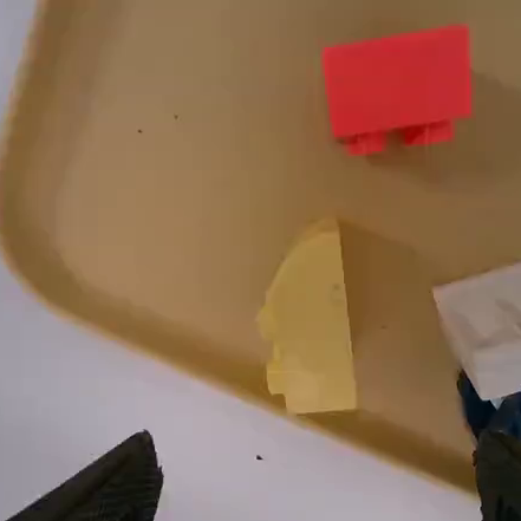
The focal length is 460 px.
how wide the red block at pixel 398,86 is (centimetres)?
~3 centimetres.
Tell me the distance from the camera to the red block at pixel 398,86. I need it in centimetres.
~11 centimetres.
